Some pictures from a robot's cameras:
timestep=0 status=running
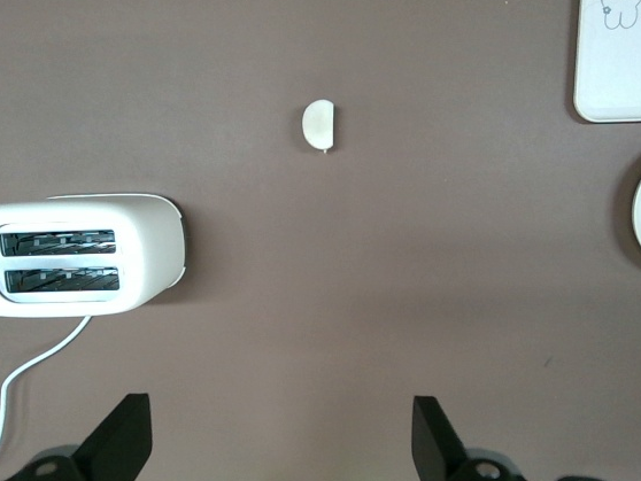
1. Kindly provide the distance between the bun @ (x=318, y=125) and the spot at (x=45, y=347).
Approx. 0.521 metres.
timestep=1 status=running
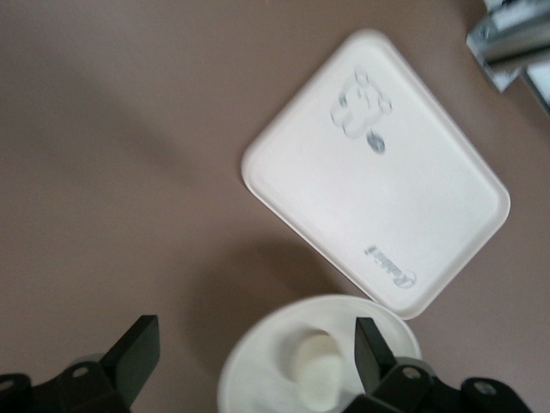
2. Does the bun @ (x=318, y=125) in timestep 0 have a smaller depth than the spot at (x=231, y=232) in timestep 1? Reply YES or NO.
NO.
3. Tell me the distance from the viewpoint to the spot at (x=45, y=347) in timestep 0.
Approx. 0.651 metres.
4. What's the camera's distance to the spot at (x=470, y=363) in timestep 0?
Approx. 0.665 metres.
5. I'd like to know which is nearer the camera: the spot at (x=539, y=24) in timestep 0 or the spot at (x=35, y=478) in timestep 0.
The spot at (x=35, y=478) in timestep 0.
